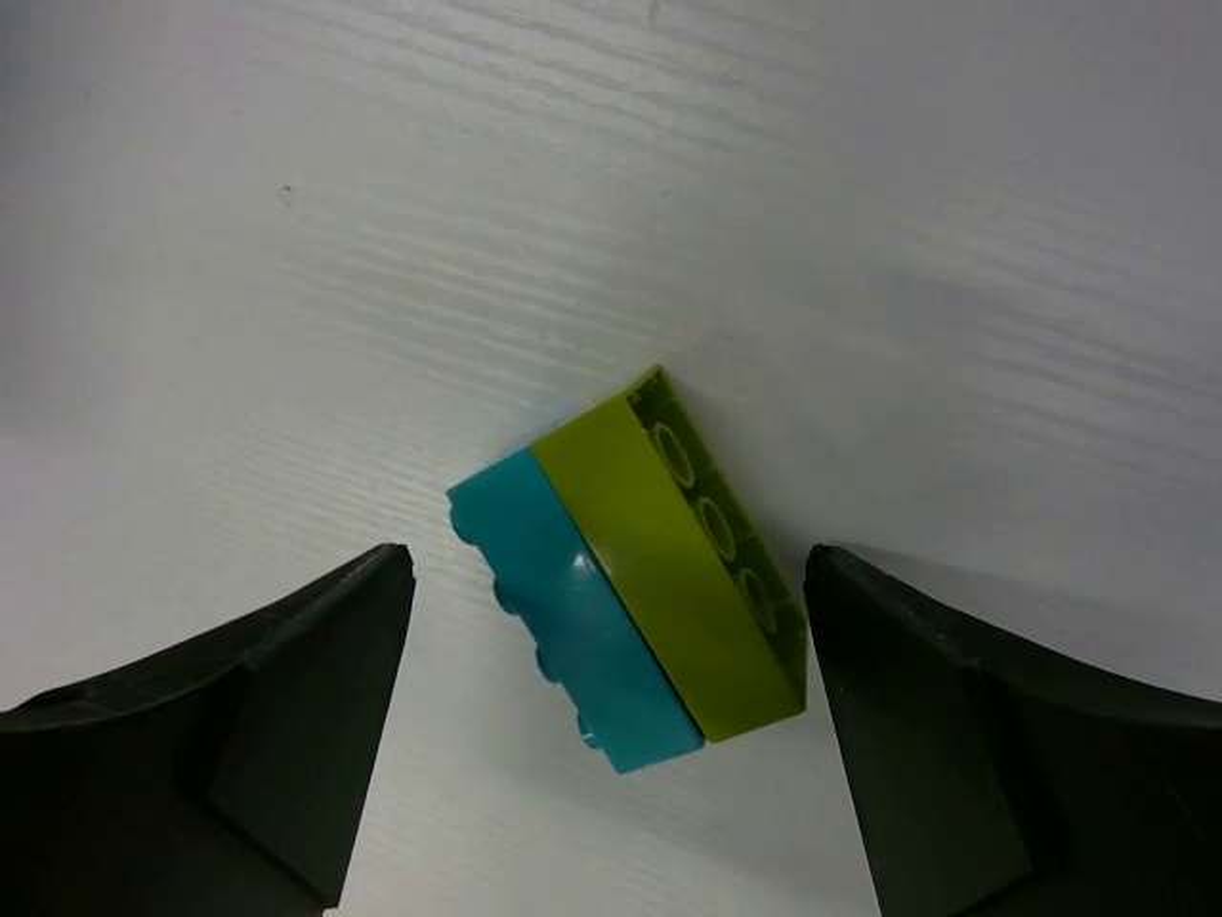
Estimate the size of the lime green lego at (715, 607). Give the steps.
True size ≈ 6.1 cm
Endpoints: (595, 408), (781, 717)
Size in the image = sqrt((781 - 595)^2 + (717 - 408)^2) = 361 px
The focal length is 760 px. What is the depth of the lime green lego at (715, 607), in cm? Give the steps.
Depth = focal length * true size / size in the image = 760 * 6.1 / 361 = 12.8 cm
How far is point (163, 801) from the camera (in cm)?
7.0
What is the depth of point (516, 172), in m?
0.145
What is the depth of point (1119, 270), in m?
0.124
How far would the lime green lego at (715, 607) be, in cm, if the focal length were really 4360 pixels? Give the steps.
Depth = focal length * true size / size in the image = 4360 * 6.1 / 361 = 73.7 cm
